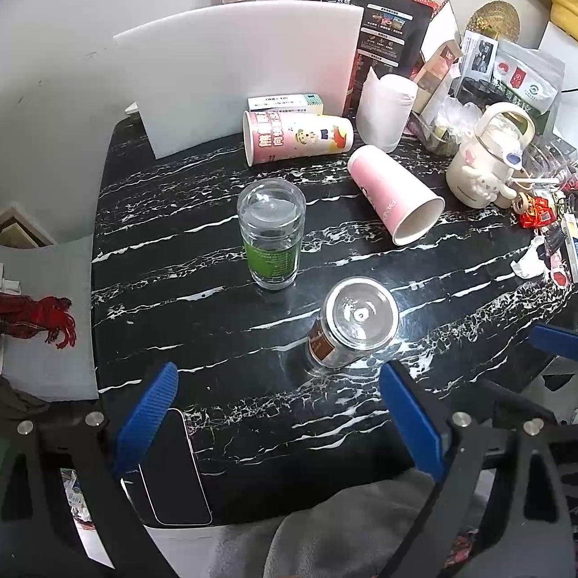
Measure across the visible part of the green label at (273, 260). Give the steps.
True span ≈ 5.1 cm
Edge pixels: (247, 260), (296, 260)
Span in the image = 296 - 247 = 49 px
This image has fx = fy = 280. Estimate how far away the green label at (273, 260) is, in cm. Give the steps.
Distance from the camera = focal length * true span / span in the image = 280 * 5.1 / 49 = 29.1 cm
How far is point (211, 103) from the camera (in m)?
0.390
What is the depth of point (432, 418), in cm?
7.4
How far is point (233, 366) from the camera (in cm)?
30.8
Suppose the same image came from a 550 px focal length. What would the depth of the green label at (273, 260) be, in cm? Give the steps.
Distance from the camera = focal length * true span / span in the image = 550 * 5.1 / 49 = 57.2 cm
